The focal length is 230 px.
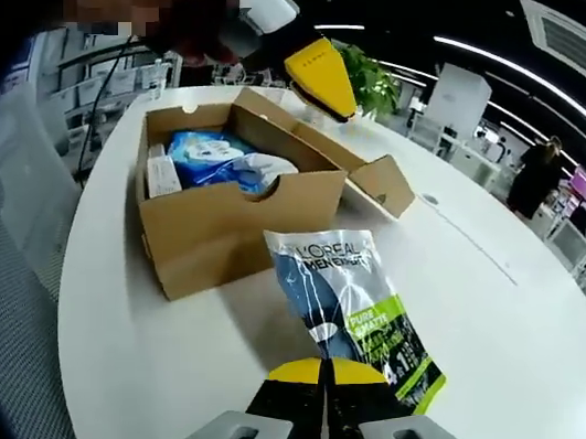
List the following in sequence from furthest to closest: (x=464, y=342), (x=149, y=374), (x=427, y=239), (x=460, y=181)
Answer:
(x=460, y=181) > (x=427, y=239) > (x=464, y=342) > (x=149, y=374)

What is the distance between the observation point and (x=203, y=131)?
1.194 feet

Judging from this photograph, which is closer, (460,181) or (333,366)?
(333,366)

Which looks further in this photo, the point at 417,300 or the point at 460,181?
the point at 460,181

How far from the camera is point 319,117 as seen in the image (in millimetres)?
700

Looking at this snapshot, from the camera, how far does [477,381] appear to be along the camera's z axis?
0.406 ft

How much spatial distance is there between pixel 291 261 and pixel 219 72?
270.80 inches

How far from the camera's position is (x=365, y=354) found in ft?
0.367

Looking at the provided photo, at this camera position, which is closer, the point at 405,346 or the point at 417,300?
the point at 405,346

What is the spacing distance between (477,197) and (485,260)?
42.1 cm

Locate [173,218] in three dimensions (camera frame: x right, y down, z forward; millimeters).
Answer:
(-69, -2, 122)

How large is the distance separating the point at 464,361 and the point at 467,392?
33 millimetres

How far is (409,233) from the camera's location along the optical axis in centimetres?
30.0

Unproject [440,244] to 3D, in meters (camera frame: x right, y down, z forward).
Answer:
(0.218, 0.032, 0.295)

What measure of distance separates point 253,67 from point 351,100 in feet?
0.230

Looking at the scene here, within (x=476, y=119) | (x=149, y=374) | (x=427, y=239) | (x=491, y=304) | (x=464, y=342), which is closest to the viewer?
(x=149, y=374)

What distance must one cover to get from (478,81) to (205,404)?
6.039 metres

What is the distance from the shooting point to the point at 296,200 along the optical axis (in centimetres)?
17.0

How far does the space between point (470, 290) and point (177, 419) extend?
1.089 feet

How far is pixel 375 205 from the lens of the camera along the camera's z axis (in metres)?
0.342

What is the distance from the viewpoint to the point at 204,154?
0.288 metres

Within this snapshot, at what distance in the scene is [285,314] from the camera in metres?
0.169

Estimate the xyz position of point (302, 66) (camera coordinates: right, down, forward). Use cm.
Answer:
(0.2, -8.0, 10.3)
